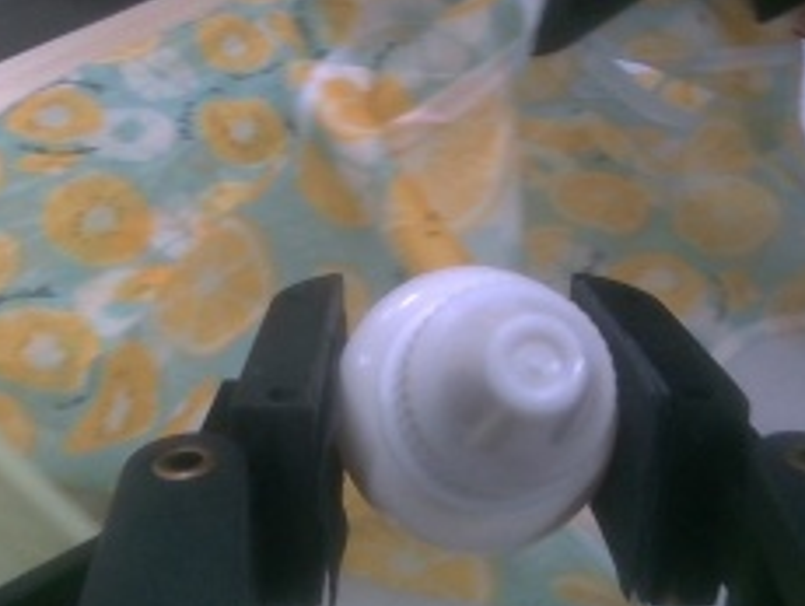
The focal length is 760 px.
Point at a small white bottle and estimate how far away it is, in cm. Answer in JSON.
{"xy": [481, 383], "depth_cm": 7.2}
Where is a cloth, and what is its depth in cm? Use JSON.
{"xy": [337, 131], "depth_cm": 19.2}
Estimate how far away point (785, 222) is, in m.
0.35
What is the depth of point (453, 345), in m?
0.08
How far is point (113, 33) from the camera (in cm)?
51.9
